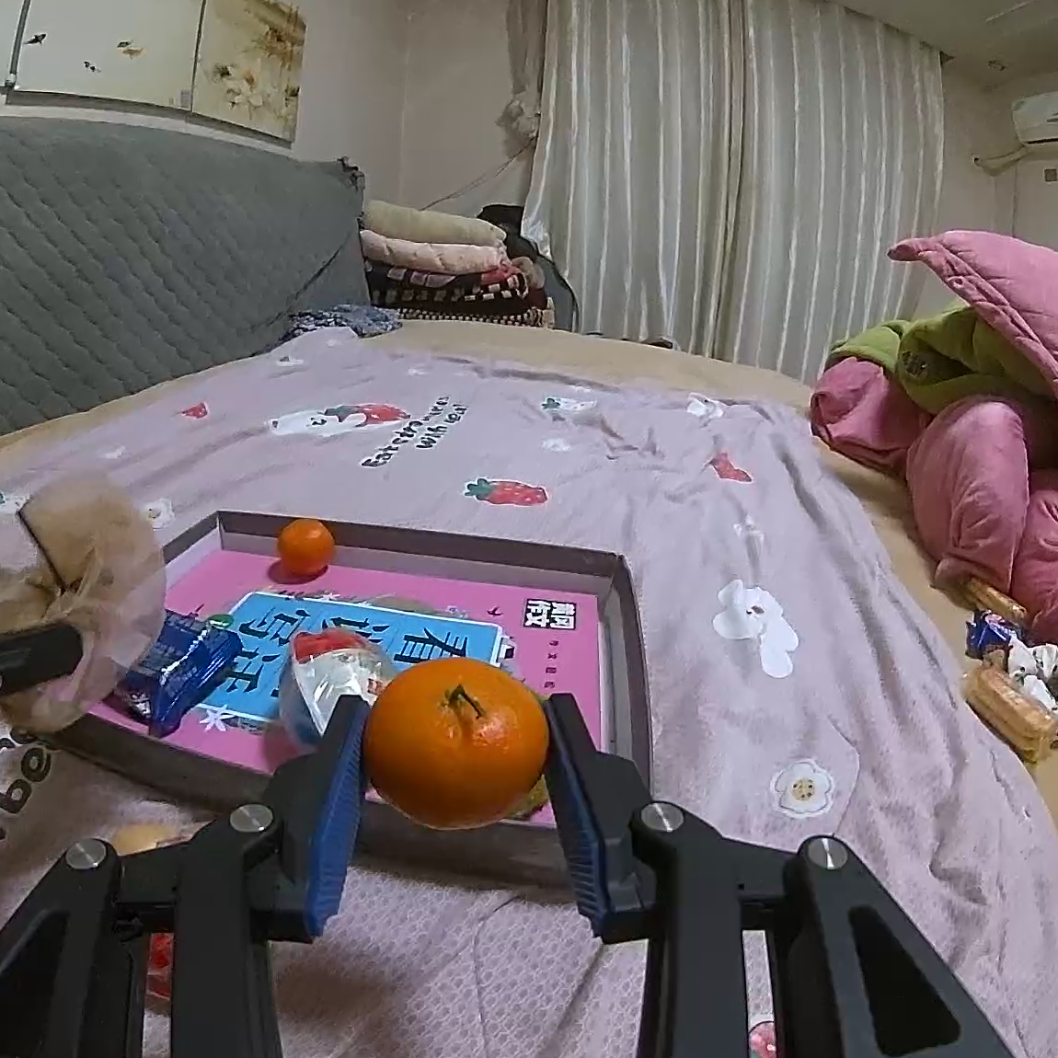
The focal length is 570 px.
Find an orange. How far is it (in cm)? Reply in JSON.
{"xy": [456, 732], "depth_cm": 9.8}
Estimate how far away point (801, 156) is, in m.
1.790
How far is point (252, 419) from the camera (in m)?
0.660
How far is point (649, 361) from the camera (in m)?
1.264
